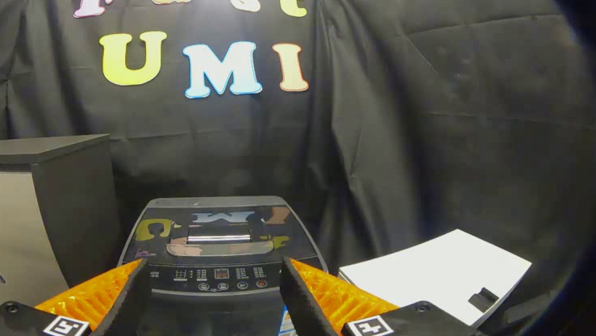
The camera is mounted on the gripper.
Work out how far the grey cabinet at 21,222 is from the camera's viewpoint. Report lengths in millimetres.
216 mm

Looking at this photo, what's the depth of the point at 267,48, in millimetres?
1187 mm

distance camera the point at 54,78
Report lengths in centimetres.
72.9 cm

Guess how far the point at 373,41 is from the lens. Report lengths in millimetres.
1093 mm

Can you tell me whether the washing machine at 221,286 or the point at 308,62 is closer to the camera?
the washing machine at 221,286

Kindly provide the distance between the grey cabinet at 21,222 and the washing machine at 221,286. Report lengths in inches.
13.6 in

